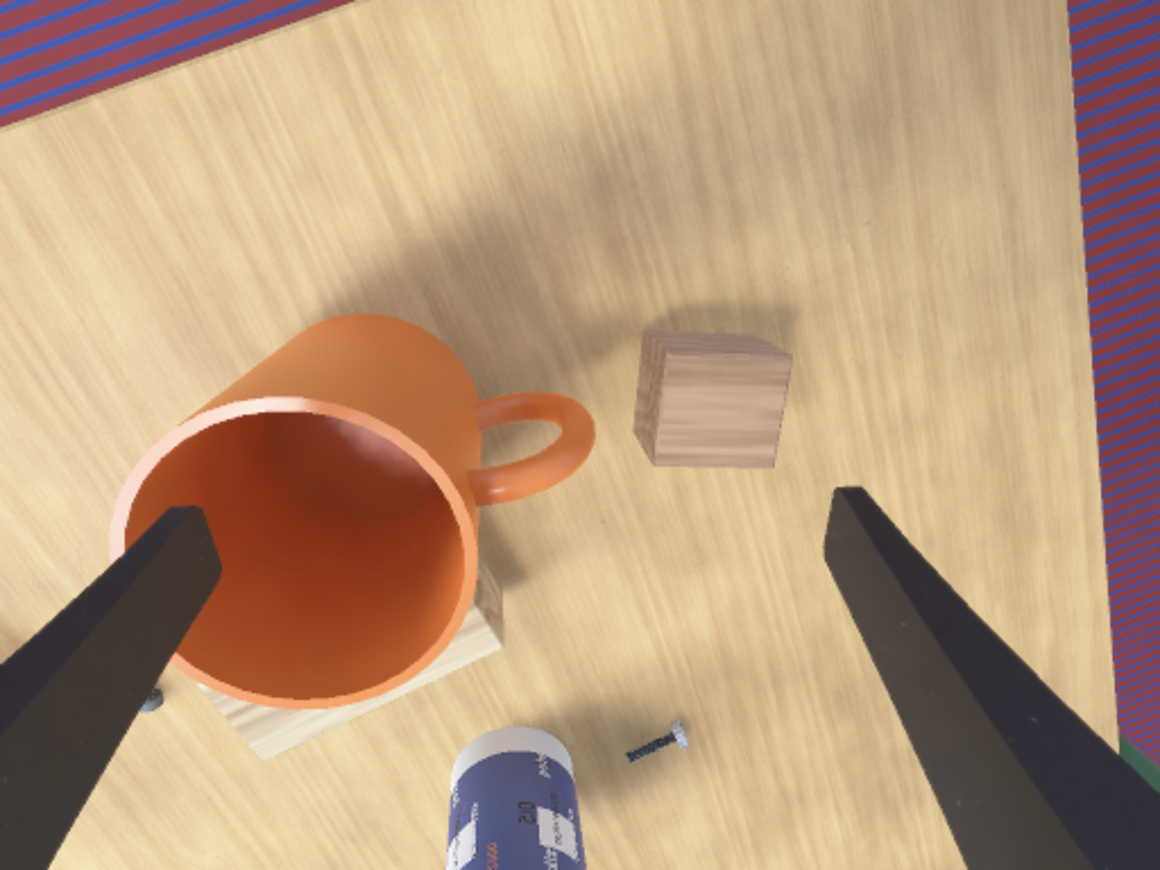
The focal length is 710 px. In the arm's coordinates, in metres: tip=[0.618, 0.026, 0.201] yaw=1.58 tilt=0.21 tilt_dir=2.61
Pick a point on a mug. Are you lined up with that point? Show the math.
Mug: at (340, 508)
Spot straight below the gripper: (503, 345)
Offset right in the image: about -0.067 m
Offset up in the image: about -0.059 m
Image right, in the arm's axes = (cos(yaw), sin(yaw)) = (cos(1.58), sin(1.58)) = (-0.009, 1.000)
Image up, in the arm's axes = (-sin(yaw), cos(yaw)) = (-1.000, -0.009)
Move = offset right * image right + offset up * image up = -0.067 * (-0.009, 1.000) + (-0.059) * (-1.000, -0.009) = (0.060, -0.066) m
Goal = tip + move = (0.618, 0.026) + (0.060, -0.066) = (0.678, -0.040) m
Length of the move = sqrt(0.060^2 + (-0.066)^2) = 0.089 m
Lined up (within 0.02 m)? 0.089 >= 0.02, so no
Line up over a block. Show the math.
Block: at (710, 399)
Spot straight below the gripper: (503, 345)
Offset right in the image: about 0.068 m
Offset up in the image: about -0.015 m
Image right, in the arm's axes = (cos(yaw), sin(yaw)) = (cos(1.58), sin(1.58)) = (-0.009, 1.000)
Image up, in the arm's axes = (-sin(yaw), cos(yaw)) = (-1.000, -0.009)
Move = offset right * image right + offset up * image up = 0.068 * (-0.009, 1.000) + (-0.015) * (-1.000, -0.009) = (0.014, 0.068) m
Goal = tip + move = (0.618, 0.026) + (0.014, 0.068) = (0.632, 0.094) m
Length of the move = sqrt(0.014^2 + 0.068^2) = 0.069 m
Lined up to begin with (within 0.02 m)? 0.069 >= 0.02, so no
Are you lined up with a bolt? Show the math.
Bolt: at (660, 741)
Spot straight below the gripper: (503, 345)
Offset right in the image: about 0.060 m
Offset up in the image: about -0.188 m
Image right, in the arm's axes = (cos(yaw), sin(yaw)) = (cos(1.58), sin(1.58)) = (-0.009, 1.000)
Image up, in the arm's axes = (-sin(yaw), cos(yaw)) = (-1.000, -0.009)
Move = offset right * image right + offset up * image up = 0.060 * (-0.009, 1.000) + (-0.188) * (-1.000, -0.009) = (0.187, 0.062) m
Goal = tip + move = (0.618, 0.026) + (0.187, 0.062) = (0.805, 0.088) m
Length of the move = sqrt(0.187^2 + 0.062^2) = 0.197 m
Lined up (within 0.02 m)? 0.197 >= 0.02, so no
